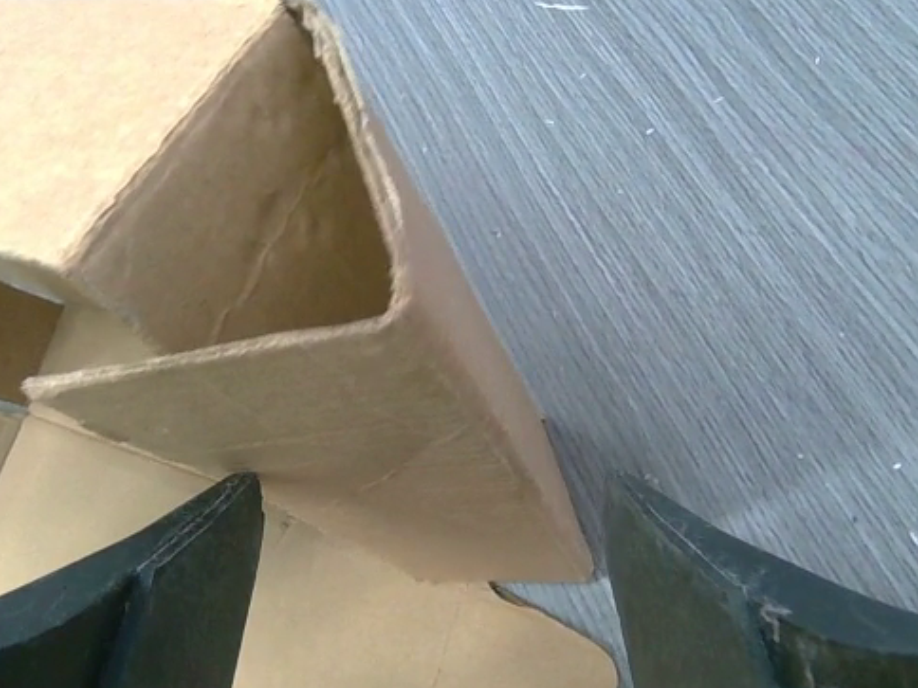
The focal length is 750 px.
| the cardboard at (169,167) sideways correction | 1.4 inches to the left |
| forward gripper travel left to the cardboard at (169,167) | 0.4 inches |
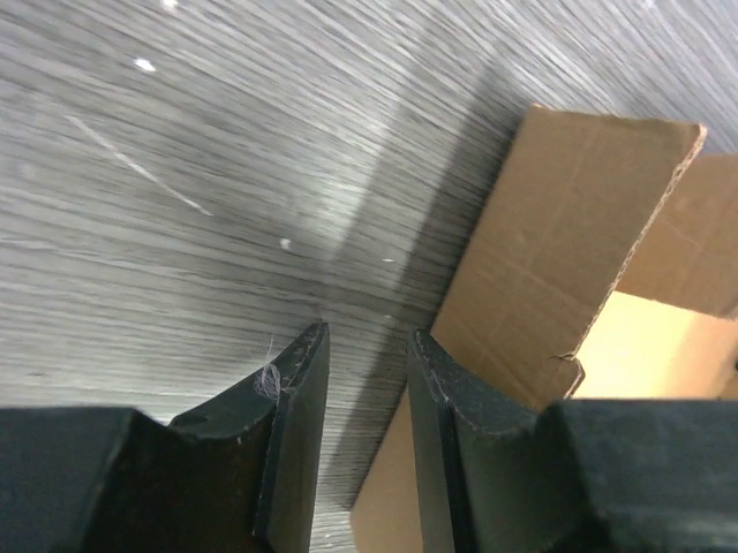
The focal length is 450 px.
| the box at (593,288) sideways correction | 2.3 inches to the right |
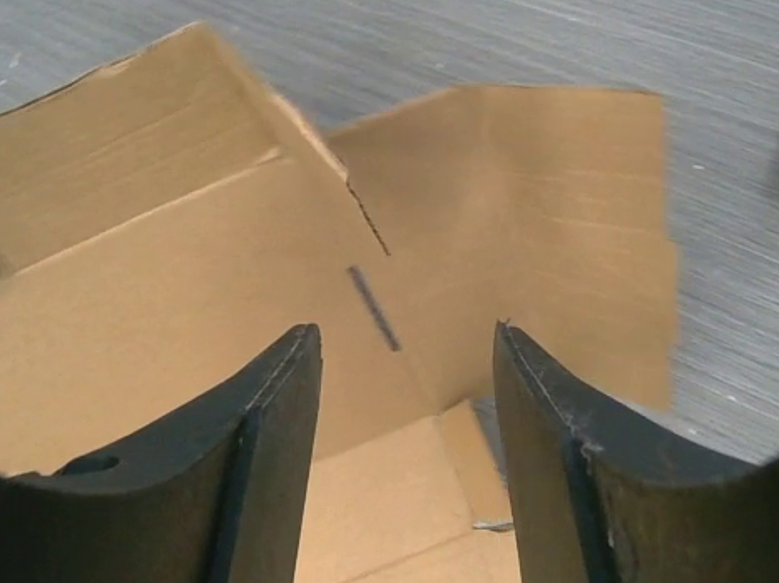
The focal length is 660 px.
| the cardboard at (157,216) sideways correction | 3.1 inches to the left |
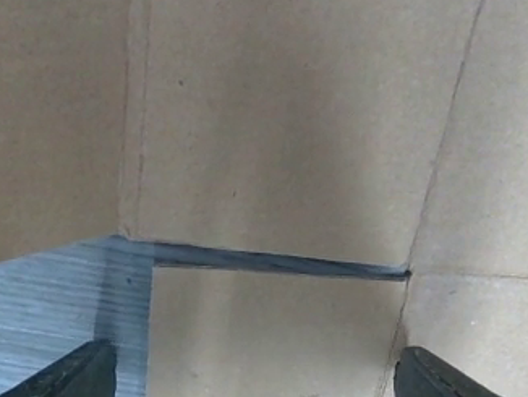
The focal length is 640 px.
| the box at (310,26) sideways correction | 0.5 inches to the right |
